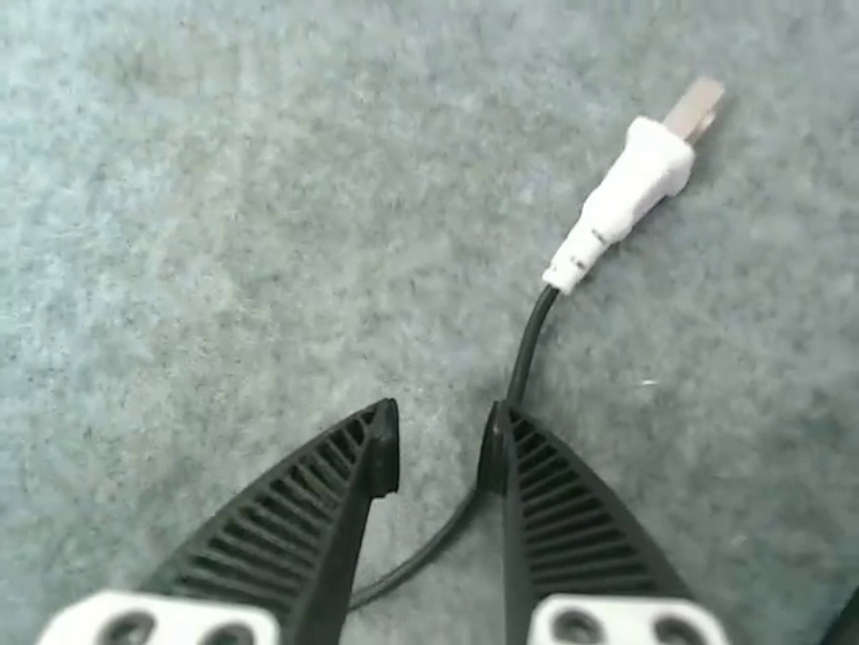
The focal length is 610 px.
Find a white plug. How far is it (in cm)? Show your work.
Position in the image: (651, 171)
Opposite edges: (592, 265), (703, 79)
Span in the image = √((703 − 592)² + (265 − 79)²) = 217 px
Actual span ≈ 5.2 cm
Depth = focal length × actual span ÷ span in the image = 610 × 5.2 ÷ 217 = 14.6 cm
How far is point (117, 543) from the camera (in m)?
0.175
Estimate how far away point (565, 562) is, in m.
0.087
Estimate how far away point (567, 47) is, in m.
0.168
